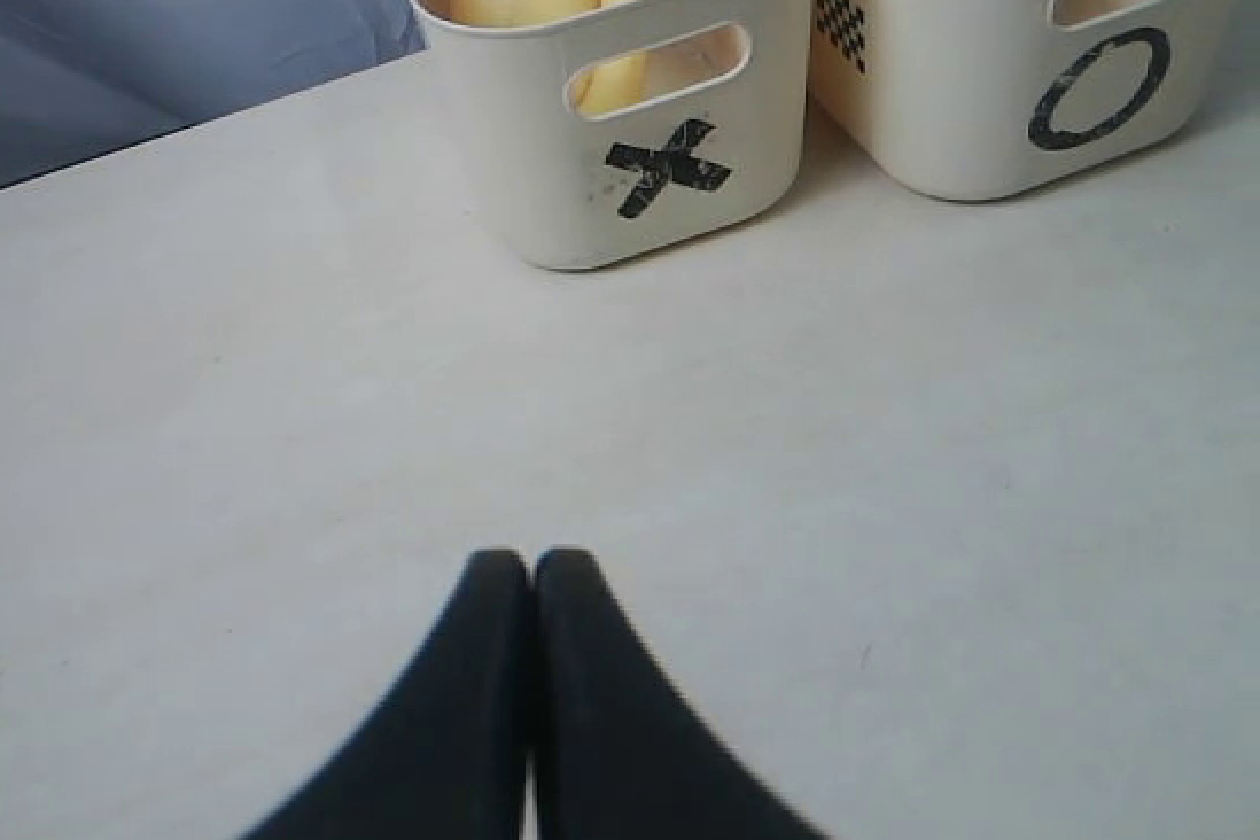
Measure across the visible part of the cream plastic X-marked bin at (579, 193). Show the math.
Actual size: about 16.1 cm
Edge pixels: (432, 48), (806, 48)
Apparent size = 806 - 432 = 374 px
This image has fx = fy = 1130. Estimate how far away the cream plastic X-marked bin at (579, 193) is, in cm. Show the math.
Depth = focal length * actual size / apparent size = 1130 * 16.1 / 374 = 48.6 cm
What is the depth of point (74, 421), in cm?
53.9
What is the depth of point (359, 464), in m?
0.488
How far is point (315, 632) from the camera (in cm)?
43.5
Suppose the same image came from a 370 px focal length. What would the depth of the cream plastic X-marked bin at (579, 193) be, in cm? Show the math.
Depth = focal length * actual size / apparent size = 370 * 16.1 / 374 = 15.9 cm
